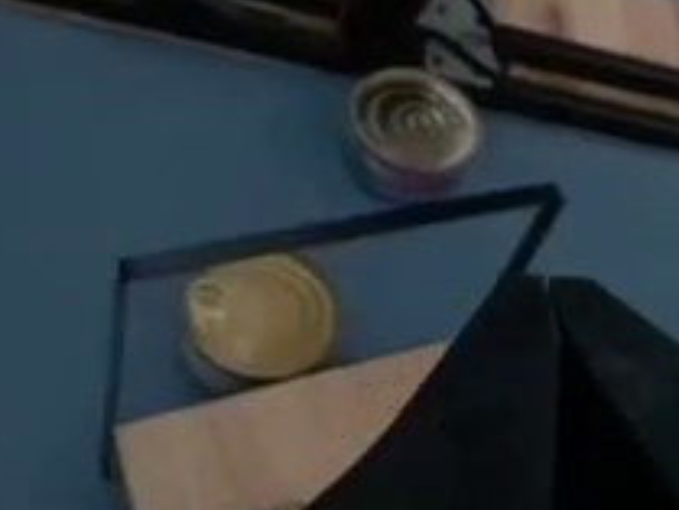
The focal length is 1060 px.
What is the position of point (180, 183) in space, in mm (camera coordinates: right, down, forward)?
(-95, -44, 658)

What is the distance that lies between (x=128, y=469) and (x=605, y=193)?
385mm

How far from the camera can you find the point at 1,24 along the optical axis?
69.8 centimetres

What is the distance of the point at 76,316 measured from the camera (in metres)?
0.594

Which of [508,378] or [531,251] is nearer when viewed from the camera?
[508,378]

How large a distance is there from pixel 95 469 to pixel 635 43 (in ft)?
1.723

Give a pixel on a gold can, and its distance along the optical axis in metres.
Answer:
(258, 323), 0.584 metres

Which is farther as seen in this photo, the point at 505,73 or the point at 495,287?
the point at 505,73

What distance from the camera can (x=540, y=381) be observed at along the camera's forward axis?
0.080 m

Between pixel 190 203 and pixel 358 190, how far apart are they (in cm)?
10.7

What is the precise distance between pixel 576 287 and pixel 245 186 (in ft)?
1.879

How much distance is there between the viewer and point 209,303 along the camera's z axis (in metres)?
0.582

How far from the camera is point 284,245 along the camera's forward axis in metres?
0.646

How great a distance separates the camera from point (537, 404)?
0.077 m

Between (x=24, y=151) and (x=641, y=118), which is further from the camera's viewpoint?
(x=641, y=118)

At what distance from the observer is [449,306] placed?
0.649 m

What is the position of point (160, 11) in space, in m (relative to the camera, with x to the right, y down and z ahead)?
(-0.119, -0.164, 0.717)

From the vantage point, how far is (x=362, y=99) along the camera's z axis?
0.678 meters
